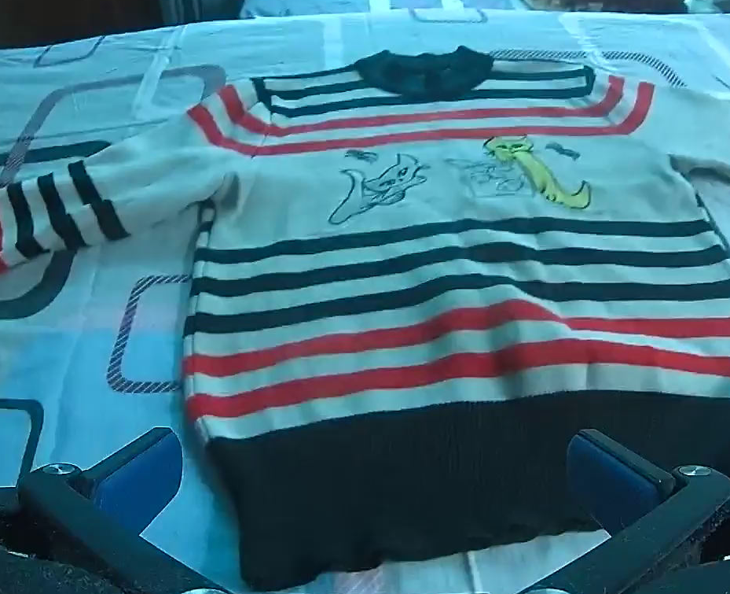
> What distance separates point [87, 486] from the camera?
9.6 cm
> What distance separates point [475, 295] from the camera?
40.2 cm
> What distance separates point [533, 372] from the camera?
36.1 cm
